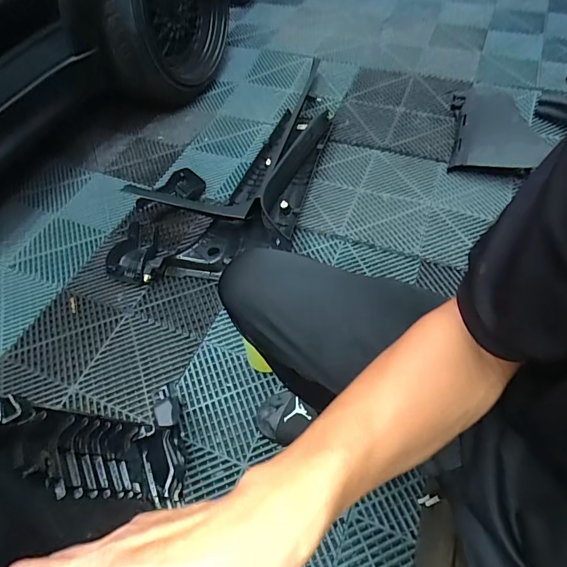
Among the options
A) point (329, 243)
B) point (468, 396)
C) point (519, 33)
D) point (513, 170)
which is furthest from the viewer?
point (519, 33)

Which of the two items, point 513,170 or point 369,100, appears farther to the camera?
point 369,100

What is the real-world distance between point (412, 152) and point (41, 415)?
122.9cm

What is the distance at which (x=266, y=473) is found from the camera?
0.754 feet

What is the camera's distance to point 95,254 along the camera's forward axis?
1.06m

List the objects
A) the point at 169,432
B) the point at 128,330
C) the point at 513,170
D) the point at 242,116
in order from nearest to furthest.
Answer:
the point at 169,432, the point at 128,330, the point at 513,170, the point at 242,116

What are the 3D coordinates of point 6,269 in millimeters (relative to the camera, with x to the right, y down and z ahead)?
(-686, -35, 1020)

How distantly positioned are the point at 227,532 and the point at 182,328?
2.491 ft

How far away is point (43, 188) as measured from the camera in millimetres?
1158

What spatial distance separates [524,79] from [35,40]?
1.50 m

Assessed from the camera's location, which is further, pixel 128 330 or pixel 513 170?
pixel 513 170

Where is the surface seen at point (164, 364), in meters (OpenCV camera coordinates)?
(-0.253, 0.172, 0.877)

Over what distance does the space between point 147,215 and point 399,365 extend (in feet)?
3.20

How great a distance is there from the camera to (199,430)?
79.1 centimetres

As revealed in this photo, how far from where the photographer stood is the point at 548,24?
64.48 inches

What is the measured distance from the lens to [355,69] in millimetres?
1571

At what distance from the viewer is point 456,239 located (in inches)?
41.26

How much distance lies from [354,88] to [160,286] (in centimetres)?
103.9

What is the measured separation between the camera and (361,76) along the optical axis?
1.53 meters

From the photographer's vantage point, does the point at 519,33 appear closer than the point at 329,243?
No

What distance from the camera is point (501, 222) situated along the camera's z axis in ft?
0.92

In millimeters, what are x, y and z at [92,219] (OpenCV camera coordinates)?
(-511, -173, 1100)

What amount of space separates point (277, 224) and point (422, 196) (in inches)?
16.37
